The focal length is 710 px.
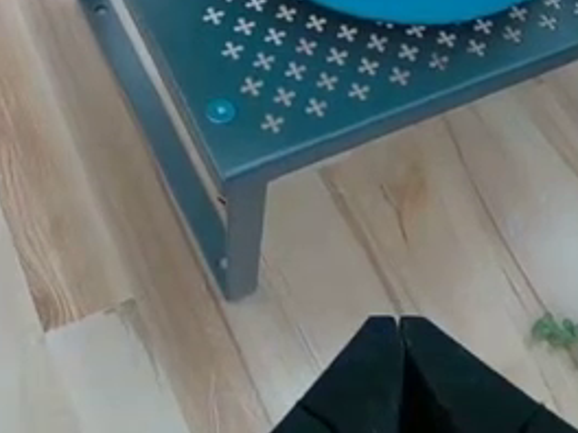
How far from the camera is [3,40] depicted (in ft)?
1.33

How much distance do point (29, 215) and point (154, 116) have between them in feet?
0.27

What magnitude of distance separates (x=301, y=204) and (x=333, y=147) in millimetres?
137

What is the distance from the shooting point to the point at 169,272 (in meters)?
0.35

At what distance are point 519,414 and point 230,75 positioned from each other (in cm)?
18.7

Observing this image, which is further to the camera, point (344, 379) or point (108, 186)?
point (108, 186)

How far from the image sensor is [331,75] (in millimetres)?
243

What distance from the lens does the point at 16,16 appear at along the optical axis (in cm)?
41.5

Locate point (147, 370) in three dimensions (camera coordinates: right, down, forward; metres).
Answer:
(-0.065, 0.072, 0.333)

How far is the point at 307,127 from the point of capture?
23.3 centimetres

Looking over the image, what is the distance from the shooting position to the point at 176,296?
350mm

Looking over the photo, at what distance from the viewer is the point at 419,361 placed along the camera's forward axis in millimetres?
86

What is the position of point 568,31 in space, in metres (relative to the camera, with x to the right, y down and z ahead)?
(0.104, -0.069, 0.258)

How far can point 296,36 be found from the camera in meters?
0.25

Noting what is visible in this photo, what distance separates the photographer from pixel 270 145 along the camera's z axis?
0.23 metres

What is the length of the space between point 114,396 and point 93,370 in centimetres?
1.6

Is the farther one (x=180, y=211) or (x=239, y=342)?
(x=180, y=211)

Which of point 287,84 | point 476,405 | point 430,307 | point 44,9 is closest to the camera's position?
point 476,405

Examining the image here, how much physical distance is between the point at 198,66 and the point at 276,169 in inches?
1.77

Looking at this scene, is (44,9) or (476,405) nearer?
(476,405)

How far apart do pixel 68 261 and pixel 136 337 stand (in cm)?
5.2

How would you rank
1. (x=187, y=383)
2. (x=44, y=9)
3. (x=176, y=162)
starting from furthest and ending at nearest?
(x=44, y=9) > (x=176, y=162) > (x=187, y=383)

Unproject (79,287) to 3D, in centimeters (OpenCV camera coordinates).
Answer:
(-10.0, 3.4, 34.8)
